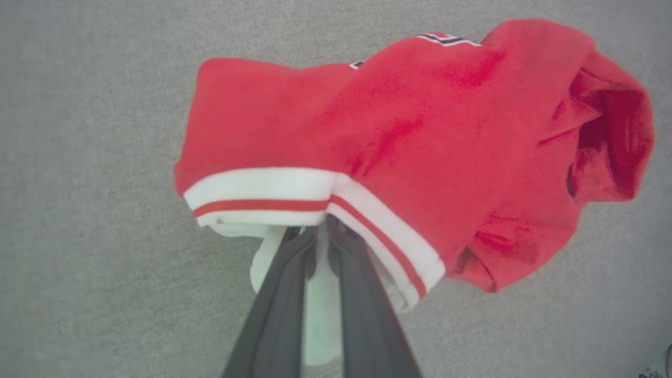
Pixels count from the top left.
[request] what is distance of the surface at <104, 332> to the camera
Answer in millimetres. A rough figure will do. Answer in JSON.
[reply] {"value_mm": 135}
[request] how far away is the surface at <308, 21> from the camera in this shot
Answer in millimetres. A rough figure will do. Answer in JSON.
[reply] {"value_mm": 201}
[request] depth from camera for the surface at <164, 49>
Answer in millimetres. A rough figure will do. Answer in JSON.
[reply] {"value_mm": 176}
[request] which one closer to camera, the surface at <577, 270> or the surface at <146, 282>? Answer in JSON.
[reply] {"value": "surface at <146, 282>"}
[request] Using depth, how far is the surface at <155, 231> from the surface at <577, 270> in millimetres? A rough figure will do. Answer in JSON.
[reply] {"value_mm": 315}
